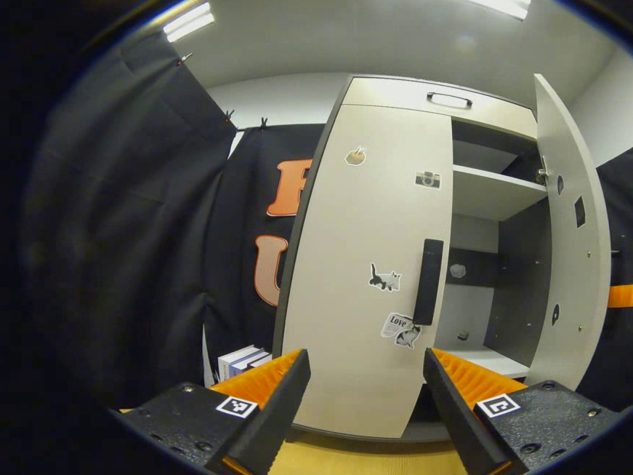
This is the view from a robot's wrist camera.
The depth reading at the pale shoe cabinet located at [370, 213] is 0.385 m.
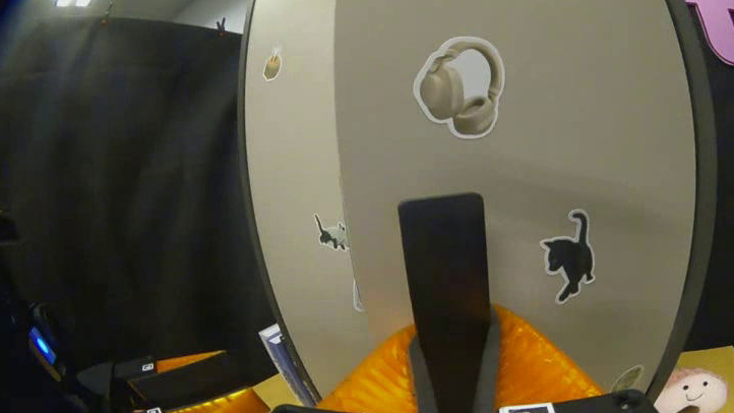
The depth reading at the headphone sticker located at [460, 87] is 0.132 m.
